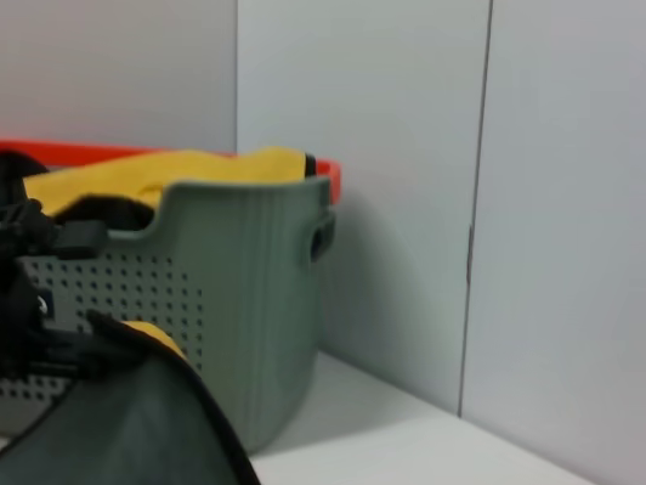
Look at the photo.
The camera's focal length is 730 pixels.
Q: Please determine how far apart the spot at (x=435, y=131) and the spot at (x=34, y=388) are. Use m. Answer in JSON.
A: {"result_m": 0.362}
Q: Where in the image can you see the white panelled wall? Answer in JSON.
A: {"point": [562, 195]}
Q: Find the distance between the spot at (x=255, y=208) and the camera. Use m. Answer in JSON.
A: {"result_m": 0.475}
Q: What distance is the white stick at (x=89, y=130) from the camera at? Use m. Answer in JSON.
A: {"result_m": null}
